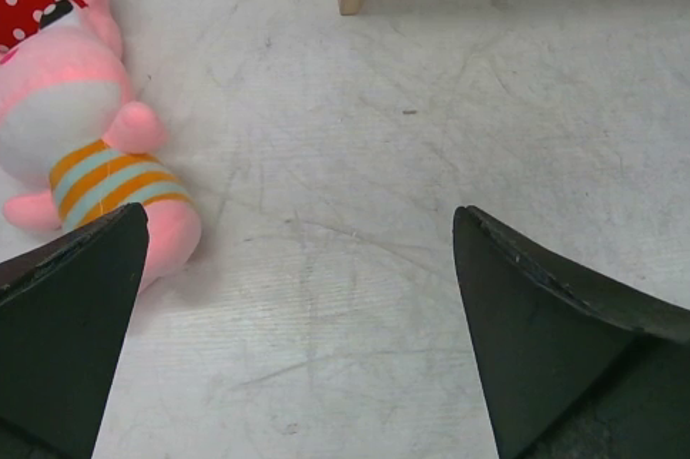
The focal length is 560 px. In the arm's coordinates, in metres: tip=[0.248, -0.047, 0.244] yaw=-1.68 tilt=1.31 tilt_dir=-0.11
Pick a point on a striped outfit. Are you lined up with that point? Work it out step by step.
Striped outfit: pixel (97, 180)
Spot straight below the gripper: (310, 325)
Gap right in the image ≈ -0.123 m
Gap up in the image ≈ 0.070 m
Image right, in the arm's axes = (cos(yaw), sin(yaw)) = (cos(-1.68), sin(-1.68)) = (-0.109, -0.994)
Image up, in the arm's axes = (-sin(yaw), cos(yaw)) = (0.994, -0.109)
Move = gap right × image right + gap up × image up = -0.123 × (-0.109, -0.994) + 0.070 × (0.994, -0.109) = (0.083, 0.115) m
New position = tip + move = (0.248, -0.047) + (0.083, 0.115) = (0.331, 0.068) m
Distance to move = √(0.083² + 0.115²) = 0.142 m
Lined up (within 0.02 m)? 0.142 ≥ 0.02, so no
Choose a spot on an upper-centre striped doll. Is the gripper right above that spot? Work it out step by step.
Upper-centre striped doll: pixel (69, 130)
Spot straight below the gripper: (310, 325)
Gap right in the image ≈ -0.142 m
Gap up in the image ≈ 0.097 m
Image right, in the arm's axes = (cos(yaw), sin(yaw)) = (cos(-1.68), sin(-1.68)) = (-0.109, -0.994)
Image up, in the arm's axes = (-sin(yaw), cos(yaw)) = (0.994, -0.109)
Move = gap right × image right + gap up × image up = -0.142 × (-0.109, -0.994) + 0.097 × (0.994, -0.109) = (0.112, 0.131) m
New position = tip + move = (0.248, -0.047) + (0.112, 0.131) = (0.360, 0.084) m
Distance to move = √(0.112² + 0.131²) = 0.172 m
Lined up (within 0.02 m)? 0.172 ≥ 0.02, so no
